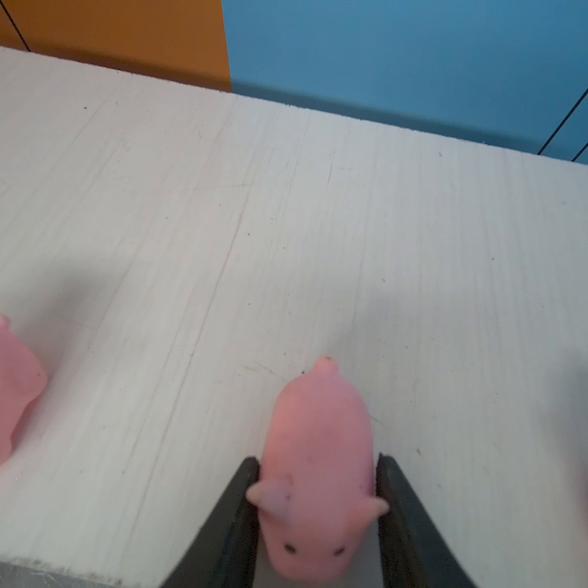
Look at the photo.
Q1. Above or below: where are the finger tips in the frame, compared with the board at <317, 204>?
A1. In the frame, the finger tips are below the board at <317, 204>.

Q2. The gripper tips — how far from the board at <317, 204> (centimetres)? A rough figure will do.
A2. Looks like 10 centimetres.

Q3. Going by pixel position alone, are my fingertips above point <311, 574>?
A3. Yes.

